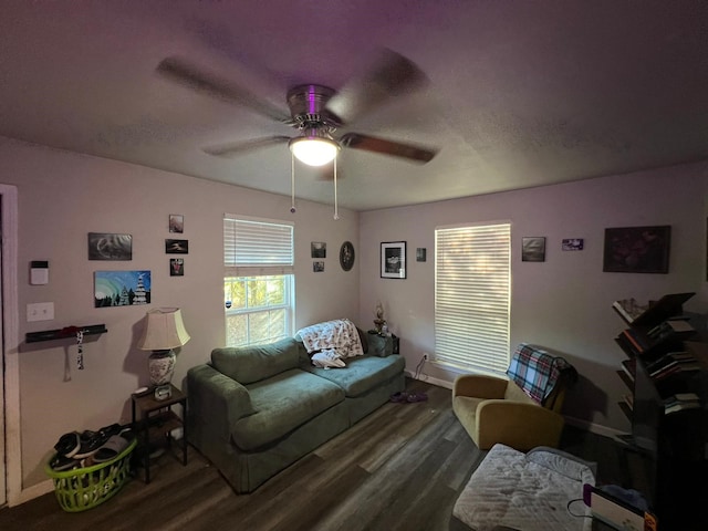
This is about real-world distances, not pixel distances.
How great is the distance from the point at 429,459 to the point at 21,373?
308cm

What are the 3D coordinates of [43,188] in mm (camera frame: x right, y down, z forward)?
(-2183, -541, 2041)

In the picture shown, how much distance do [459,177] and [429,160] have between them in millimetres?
625

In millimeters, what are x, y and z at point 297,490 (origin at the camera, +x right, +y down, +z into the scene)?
(-416, 1644, 2119)

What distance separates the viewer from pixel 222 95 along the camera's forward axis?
4.49 feet

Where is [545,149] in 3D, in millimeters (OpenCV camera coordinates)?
(1362, -820, 2059)

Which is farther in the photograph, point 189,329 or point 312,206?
point 312,206

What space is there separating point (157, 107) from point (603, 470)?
13.0 feet

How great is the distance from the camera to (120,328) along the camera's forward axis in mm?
2365

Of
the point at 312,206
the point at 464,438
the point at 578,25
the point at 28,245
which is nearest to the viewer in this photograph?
the point at 578,25

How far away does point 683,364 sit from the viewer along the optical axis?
5.54 ft

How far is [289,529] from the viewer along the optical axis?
5.95 feet

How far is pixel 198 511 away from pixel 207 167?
2548 millimetres

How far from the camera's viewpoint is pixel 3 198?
1.91 meters

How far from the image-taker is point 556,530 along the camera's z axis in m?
1.47

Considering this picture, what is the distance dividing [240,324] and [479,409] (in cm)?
252

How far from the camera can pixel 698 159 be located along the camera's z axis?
2.28m

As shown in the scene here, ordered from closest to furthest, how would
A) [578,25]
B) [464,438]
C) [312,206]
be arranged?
1. [578,25]
2. [464,438]
3. [312,206]

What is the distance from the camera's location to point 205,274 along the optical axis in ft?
9.48

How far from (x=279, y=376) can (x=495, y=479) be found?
6.76 feet

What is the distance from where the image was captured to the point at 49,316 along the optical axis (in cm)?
206

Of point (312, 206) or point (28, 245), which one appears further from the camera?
point (312, 206)
